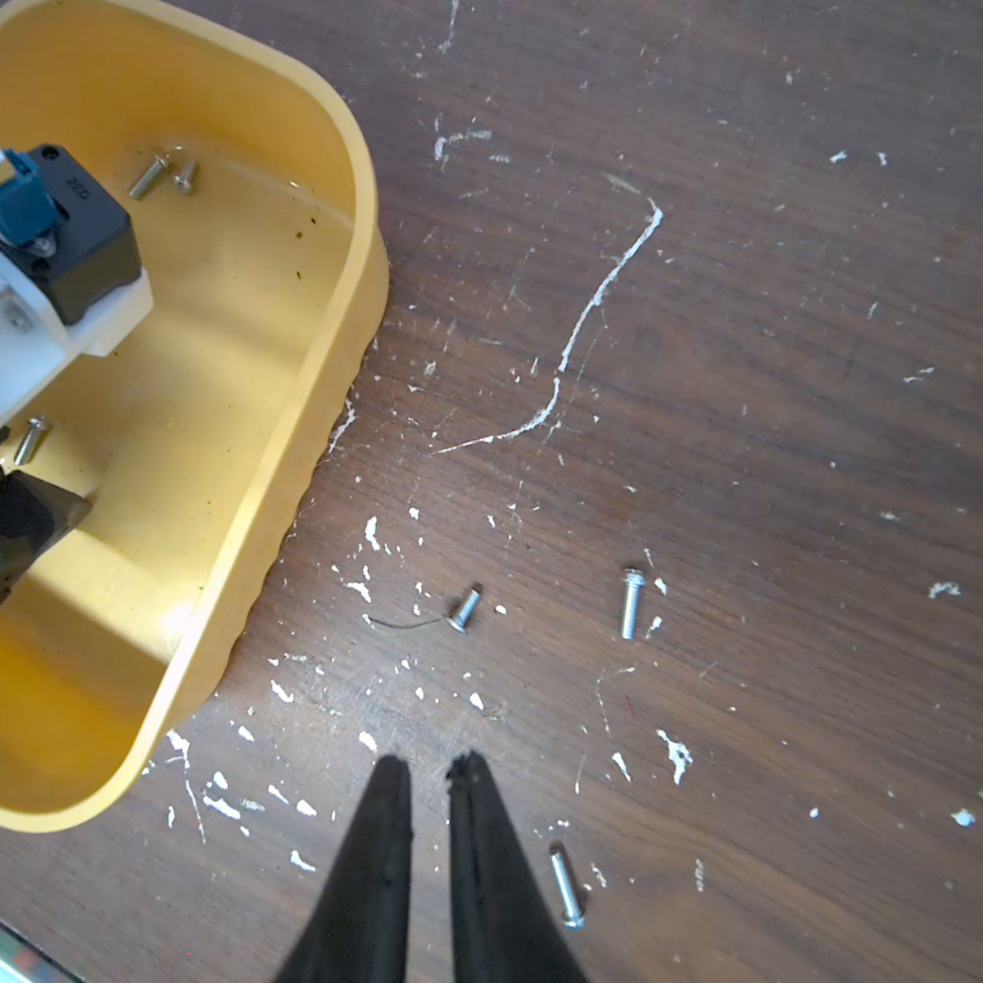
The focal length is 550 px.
- the small silver screw at [630, 575] lateral side vs the fingertips: right
- fingers to the small silver screw at [630, 575] forward along the gripper's pointing direction: 0.107 meters
